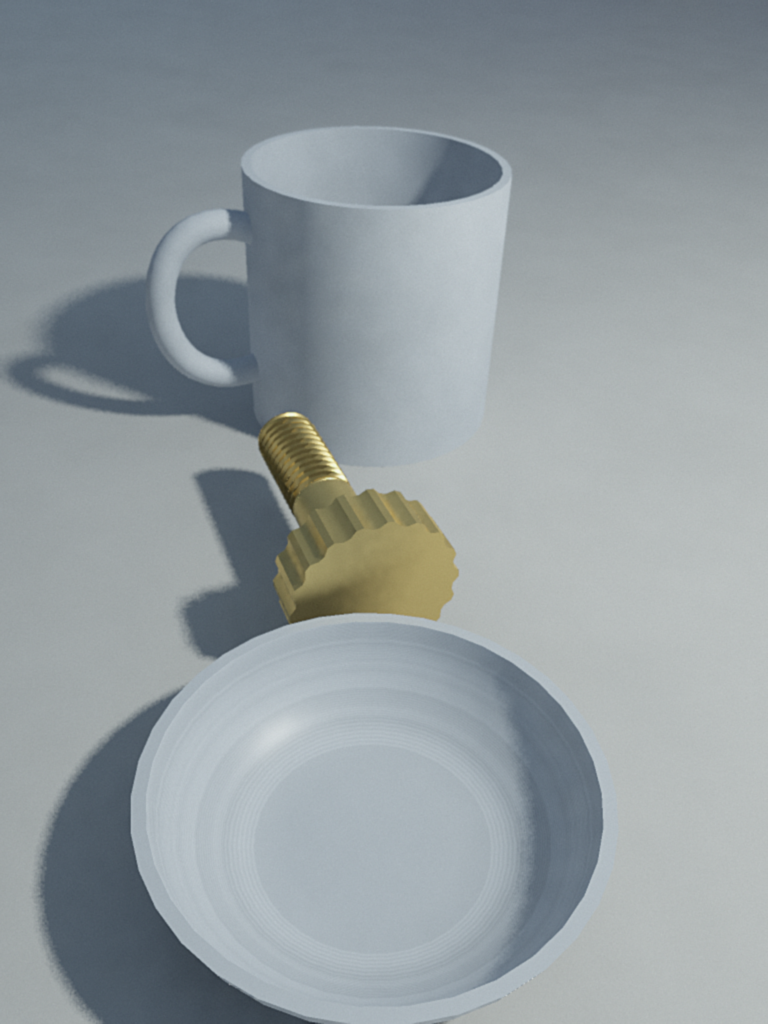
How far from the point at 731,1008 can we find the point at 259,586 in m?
0.16

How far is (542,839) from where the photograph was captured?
0.681 ft

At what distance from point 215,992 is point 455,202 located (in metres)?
0.23

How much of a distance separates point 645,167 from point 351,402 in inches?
16.62

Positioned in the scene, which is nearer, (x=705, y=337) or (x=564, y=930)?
(x=564, y=930)

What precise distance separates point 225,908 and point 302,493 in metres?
0.12

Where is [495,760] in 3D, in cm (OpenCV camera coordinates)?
(2.7, 6.0, 22.6)

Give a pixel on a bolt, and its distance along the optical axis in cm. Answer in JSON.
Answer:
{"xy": [350, 537], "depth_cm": 23.4}

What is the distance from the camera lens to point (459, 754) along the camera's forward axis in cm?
23.0

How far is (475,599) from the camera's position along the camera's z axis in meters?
0.28

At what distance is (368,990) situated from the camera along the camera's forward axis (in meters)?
0.18

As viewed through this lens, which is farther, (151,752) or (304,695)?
(304,695)

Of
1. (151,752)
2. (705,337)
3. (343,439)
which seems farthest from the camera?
(705,337)

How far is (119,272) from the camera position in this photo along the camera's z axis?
469 millimetres

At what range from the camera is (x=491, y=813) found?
0.22m

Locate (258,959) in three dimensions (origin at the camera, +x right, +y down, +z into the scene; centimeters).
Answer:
(-2.4, 8.7, 18.2)

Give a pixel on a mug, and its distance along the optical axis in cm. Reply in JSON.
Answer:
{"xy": [357, 287], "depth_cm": 29.9}

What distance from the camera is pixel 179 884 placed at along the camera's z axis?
188mm

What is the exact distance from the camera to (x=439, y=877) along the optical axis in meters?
0.21
